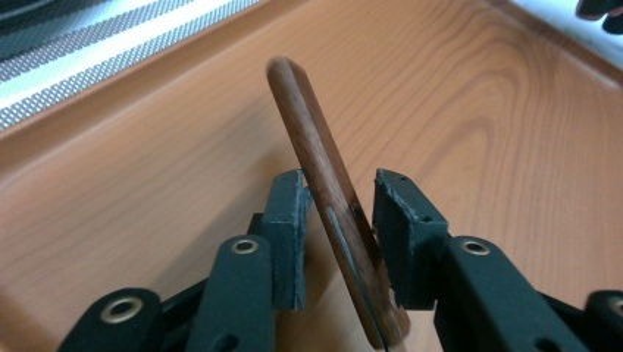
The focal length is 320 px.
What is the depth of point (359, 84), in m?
0.180
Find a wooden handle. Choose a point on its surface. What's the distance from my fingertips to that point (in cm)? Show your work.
Where the fingertips would meet: pixel (338, 197), depth ~ 11.4 cm
Wooden handle: pixel (384, 319), depth ~ 8.1 cm
Forward = object depth - fingertip depth = 8.1 - 11.4 = -3.3 cm
Right of the fingertips ~ 0.9 cm
Down from the fingertips ~ 2.9 cm
Distance = sqrt(forward**2 + right**2 + down**2) = sqrt((-3.3)**2 + 0.9**2 + 2.9**2) = 4.5 cm
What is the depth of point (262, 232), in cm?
7.3
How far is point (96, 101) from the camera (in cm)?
12.1
